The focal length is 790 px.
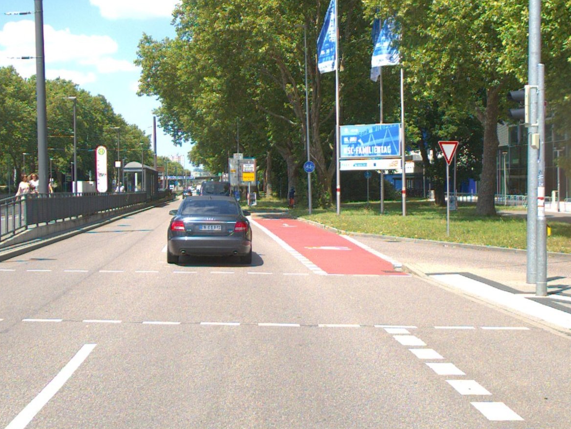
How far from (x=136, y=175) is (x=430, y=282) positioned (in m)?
53.1

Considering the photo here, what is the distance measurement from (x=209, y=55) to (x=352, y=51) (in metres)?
8.82

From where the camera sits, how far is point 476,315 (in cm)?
1021

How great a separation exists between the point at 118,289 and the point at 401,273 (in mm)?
5881

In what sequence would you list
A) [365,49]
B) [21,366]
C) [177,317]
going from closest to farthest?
[21,366] → [177,317] → [365,49]

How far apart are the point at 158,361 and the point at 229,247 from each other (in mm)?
8844

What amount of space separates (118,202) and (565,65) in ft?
91.8

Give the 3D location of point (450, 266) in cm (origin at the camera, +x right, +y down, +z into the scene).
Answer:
(344, 103, 1650)

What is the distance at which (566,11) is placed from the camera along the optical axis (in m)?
21.6

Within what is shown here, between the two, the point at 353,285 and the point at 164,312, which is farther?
the point at 353,285

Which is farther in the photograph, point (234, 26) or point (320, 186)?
point (320, 186)

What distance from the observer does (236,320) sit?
9.50 m

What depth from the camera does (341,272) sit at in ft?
50.6

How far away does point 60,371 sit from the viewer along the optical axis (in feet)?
21.9

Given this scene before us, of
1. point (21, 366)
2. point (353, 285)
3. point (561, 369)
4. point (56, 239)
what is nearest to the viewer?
point (21, 366)

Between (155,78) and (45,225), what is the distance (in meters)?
42.7

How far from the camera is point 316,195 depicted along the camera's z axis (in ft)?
164

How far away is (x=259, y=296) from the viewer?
38.2ft

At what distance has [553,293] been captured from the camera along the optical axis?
12.7m

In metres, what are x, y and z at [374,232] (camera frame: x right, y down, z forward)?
(3.10, 0.59, 27.42)

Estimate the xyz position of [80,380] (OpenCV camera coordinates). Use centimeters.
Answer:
(-163, 125, 624)

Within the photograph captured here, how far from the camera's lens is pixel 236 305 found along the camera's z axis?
419 inches

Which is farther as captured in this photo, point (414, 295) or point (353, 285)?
point (353, 285)
